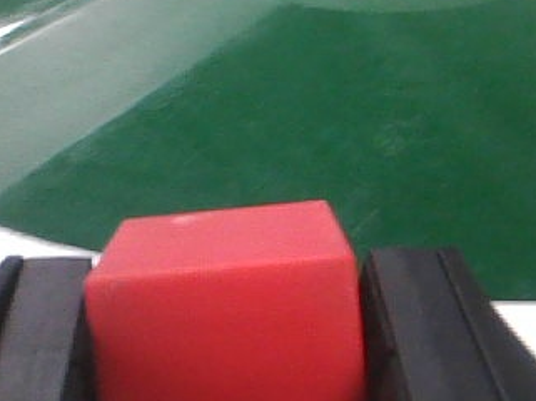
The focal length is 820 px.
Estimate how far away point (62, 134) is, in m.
0.671
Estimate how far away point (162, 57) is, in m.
0.766
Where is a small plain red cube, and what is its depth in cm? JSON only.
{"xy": [226, 319], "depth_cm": 10.8}
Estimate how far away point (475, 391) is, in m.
0.089
